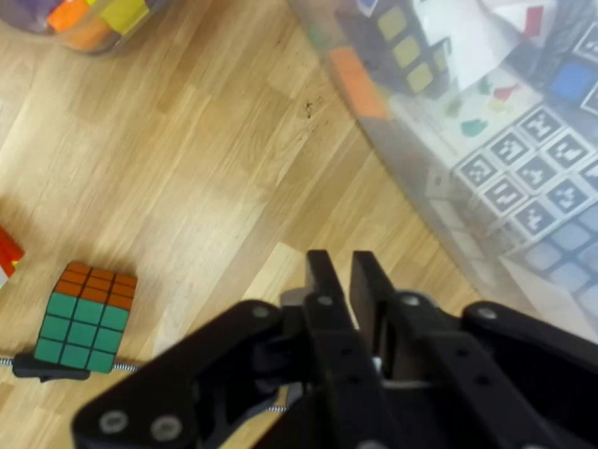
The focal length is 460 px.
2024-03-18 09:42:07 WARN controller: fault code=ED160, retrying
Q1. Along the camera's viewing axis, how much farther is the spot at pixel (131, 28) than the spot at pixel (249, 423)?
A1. The gap is 15.9 cm.

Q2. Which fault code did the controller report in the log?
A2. ED160

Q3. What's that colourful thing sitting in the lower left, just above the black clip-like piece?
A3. A puzzle cube

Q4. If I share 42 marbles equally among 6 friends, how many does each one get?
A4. 7 marbles

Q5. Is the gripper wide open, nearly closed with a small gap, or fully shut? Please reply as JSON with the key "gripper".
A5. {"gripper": "nearly closed with a small gap"}

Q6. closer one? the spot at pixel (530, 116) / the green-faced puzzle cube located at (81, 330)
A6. Pretty sure it's the spot at pixel (530, 116).

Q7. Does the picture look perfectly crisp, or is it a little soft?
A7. A little soft

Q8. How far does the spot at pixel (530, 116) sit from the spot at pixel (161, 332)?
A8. 31.5 cm or so.

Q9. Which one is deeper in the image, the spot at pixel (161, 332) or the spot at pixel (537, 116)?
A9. Probably the spot at pixel (161, 332).

